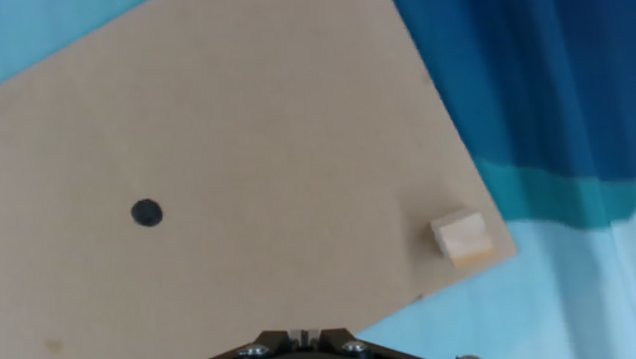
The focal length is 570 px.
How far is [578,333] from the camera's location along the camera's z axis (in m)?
0.372

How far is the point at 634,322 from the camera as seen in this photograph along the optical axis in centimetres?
37.3

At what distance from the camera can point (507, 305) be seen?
36.8cm

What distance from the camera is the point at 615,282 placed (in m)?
0.372

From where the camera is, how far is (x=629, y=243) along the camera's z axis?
37.1 centimetres

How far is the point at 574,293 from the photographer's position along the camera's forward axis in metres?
0.370

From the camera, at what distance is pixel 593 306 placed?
0.372 m
